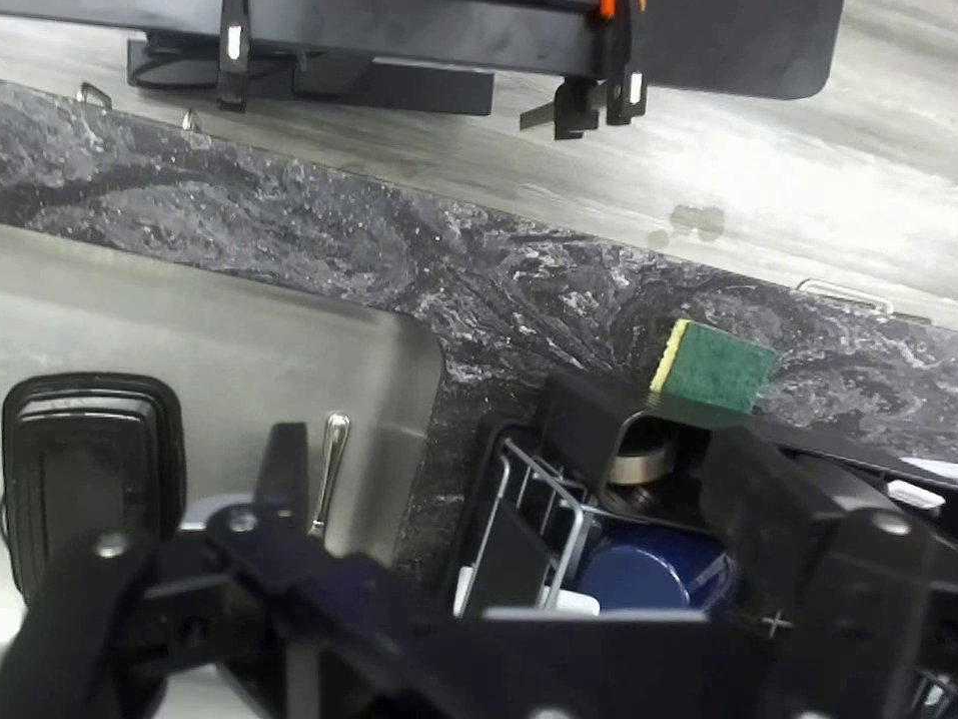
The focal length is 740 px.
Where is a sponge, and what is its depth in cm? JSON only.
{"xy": [716, 367], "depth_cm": 56.2}
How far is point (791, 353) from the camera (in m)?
0.583
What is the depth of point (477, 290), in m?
0.535
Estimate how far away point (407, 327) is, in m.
0.584
